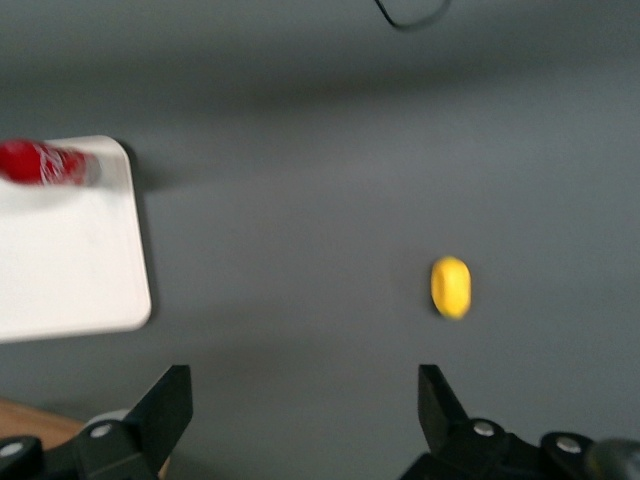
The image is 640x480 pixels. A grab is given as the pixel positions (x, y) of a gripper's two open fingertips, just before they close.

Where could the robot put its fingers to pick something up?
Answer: [[442, 316], [452, 254]]

